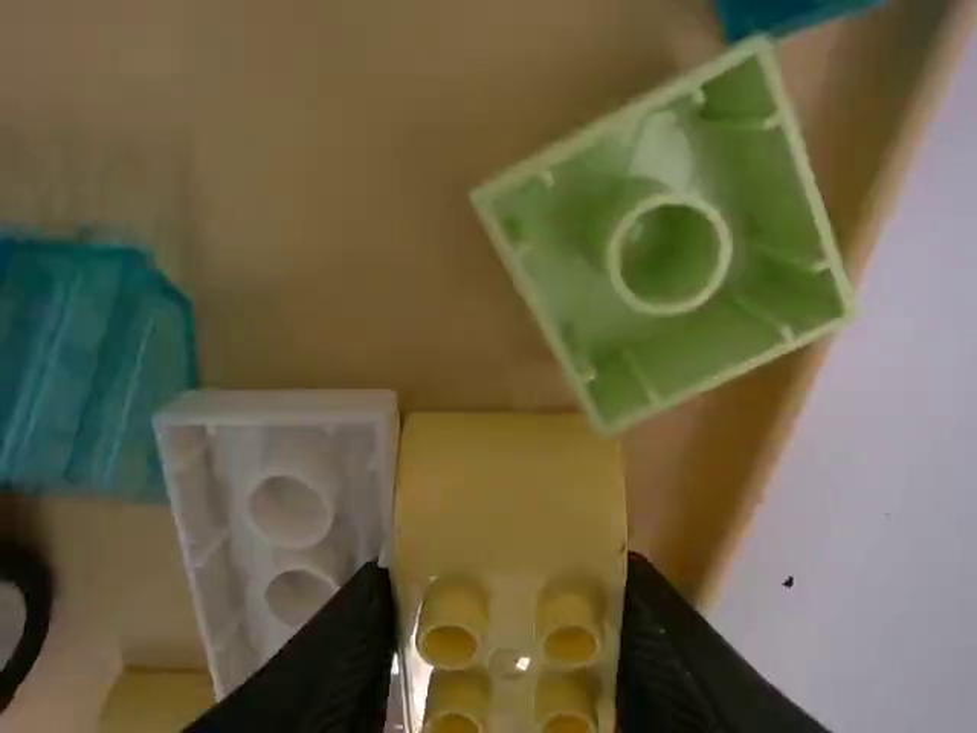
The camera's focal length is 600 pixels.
1. Planning a pinch grasp: is the light green block narrower than the 10 mm finger gap?
No
2. So how far away from us is the light green block in this picture, in mm? A rough figure will do.
Approx. 70 mm
